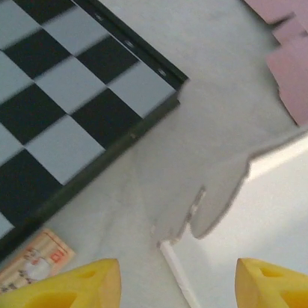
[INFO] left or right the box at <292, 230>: right
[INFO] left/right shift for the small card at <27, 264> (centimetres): left: 10
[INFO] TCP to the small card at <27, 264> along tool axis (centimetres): 8
